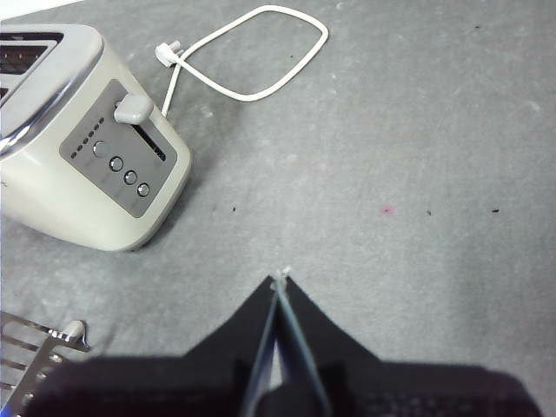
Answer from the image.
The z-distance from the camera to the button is 13.1 in.
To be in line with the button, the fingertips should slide 6.1 in to the left.
